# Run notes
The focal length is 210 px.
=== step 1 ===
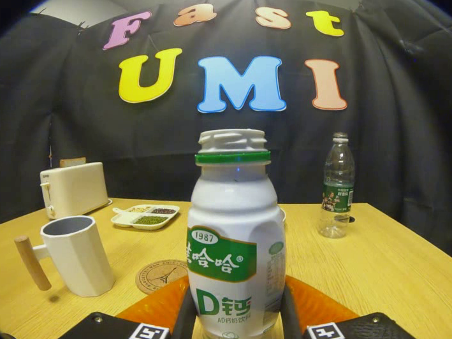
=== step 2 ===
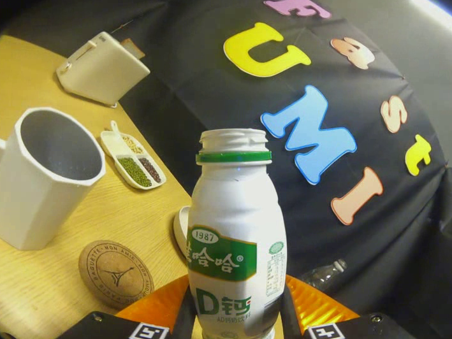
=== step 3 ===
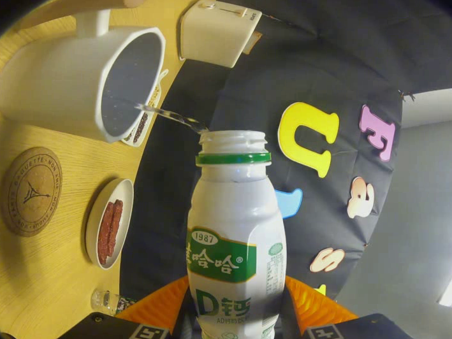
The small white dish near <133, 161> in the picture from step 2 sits 0.417 m from the camera.
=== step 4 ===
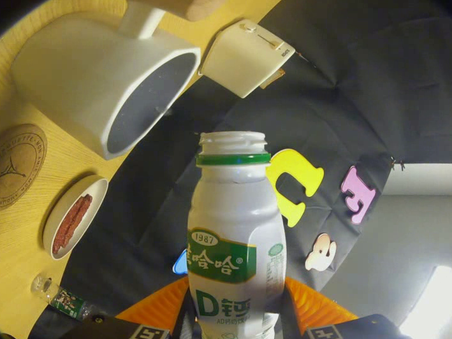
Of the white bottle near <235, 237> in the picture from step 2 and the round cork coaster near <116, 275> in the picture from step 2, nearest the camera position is the white bottle.
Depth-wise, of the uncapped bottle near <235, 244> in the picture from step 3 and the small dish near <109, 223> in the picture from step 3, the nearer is the uncapped bottle.
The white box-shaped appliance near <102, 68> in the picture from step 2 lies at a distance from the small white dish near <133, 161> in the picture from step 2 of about 0.273 m.
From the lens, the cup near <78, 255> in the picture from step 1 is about 0.174 m away.
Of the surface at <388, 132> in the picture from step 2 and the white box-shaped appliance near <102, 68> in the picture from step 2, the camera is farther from the surface at <388, 132> in the picture from step 2.
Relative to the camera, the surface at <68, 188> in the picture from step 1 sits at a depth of 0.489 m.
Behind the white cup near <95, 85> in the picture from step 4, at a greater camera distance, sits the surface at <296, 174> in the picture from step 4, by 0.927 m.
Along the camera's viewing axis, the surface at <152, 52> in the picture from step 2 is 0.794 m out.
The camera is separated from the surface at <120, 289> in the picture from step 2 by 0.155 m.
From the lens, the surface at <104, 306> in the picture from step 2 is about 0.122 m away.
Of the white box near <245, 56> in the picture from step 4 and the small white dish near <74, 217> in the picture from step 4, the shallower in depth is the small white dish.
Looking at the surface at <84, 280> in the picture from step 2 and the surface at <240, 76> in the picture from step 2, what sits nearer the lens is the surface at <84, 280> in the picture from step 2.
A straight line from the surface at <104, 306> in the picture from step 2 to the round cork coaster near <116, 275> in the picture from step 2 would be 0.049 m long.
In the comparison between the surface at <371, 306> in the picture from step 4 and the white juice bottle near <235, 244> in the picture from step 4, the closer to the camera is the white juice bottle near <235, 244> in the picture from step 4.
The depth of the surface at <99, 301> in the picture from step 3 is 0.275 m.
